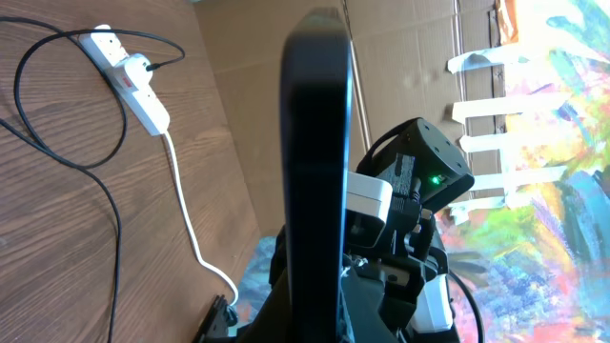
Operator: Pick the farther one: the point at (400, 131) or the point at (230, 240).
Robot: the point at (230, 240)
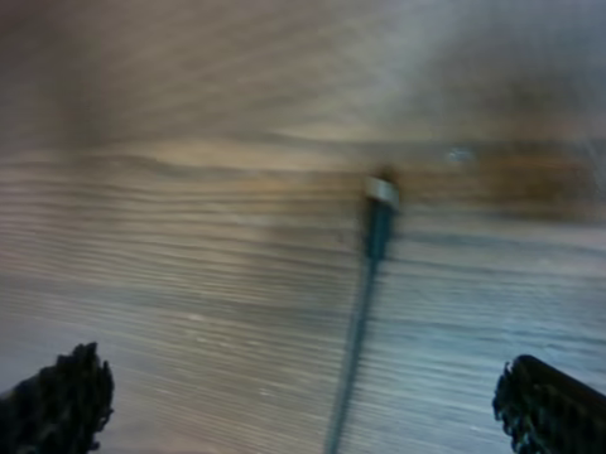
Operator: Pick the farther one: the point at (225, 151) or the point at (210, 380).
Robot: the point at (210, 380)
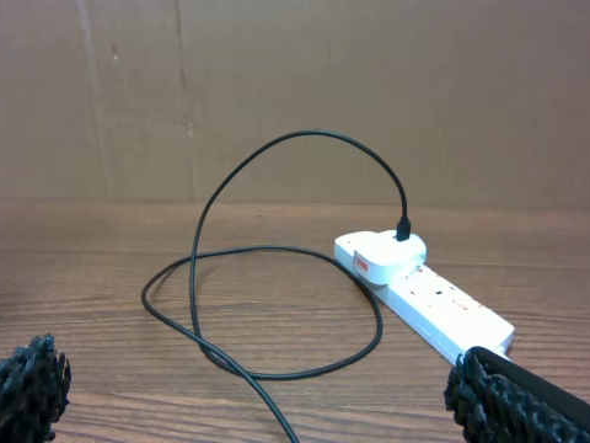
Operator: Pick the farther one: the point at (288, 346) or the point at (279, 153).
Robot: the point at (279, 153)
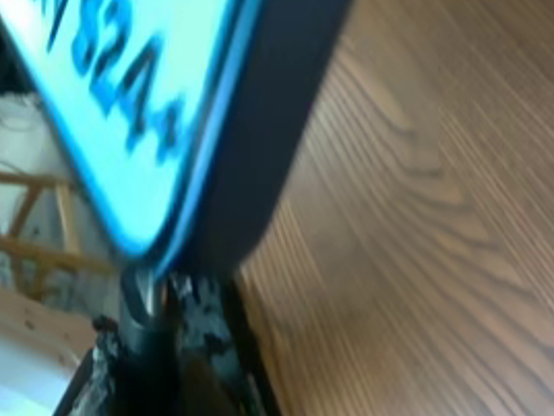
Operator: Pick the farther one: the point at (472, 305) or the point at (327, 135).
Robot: the point at (327, 135)
